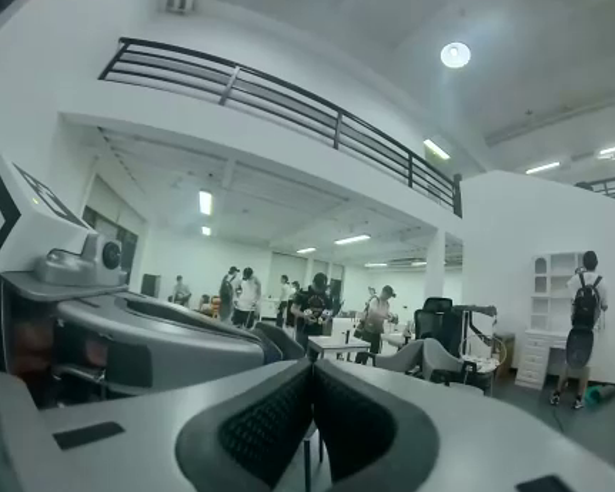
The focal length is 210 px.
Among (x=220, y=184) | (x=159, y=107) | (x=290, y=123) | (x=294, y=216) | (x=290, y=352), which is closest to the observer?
(x=290, y=352)

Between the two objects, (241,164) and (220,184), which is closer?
(241,164)

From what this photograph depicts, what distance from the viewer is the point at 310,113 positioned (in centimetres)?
285.1

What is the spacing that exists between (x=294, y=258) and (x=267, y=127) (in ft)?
16.284

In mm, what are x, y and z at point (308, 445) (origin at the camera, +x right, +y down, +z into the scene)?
(2, 977, 820)

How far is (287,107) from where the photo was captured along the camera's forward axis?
2.581 meters

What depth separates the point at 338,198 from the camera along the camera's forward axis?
3492 mm

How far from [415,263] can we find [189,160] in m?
6.351

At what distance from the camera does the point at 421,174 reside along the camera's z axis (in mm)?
3986

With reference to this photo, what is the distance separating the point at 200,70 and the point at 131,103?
1033mm

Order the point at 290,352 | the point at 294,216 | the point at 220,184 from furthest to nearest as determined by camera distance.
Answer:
the point at 294,216, the point at 220,184, the point at 290,352

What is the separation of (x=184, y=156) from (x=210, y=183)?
0.765 metres

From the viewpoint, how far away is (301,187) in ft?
10.713

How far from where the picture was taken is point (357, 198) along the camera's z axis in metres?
2.968

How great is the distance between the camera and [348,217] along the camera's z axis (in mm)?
4193

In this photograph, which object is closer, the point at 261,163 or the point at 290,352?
the point at 290,352

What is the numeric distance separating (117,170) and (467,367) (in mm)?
5495

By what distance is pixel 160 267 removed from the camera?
541.5 cm

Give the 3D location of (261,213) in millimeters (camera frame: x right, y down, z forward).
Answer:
(-988, -712, 4588)

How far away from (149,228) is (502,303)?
27.299ft

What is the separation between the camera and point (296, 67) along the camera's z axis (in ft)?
9.838

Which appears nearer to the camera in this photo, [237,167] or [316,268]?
[237,167]

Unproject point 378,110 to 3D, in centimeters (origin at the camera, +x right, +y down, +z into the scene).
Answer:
(140.3, -270.8, 377.9)
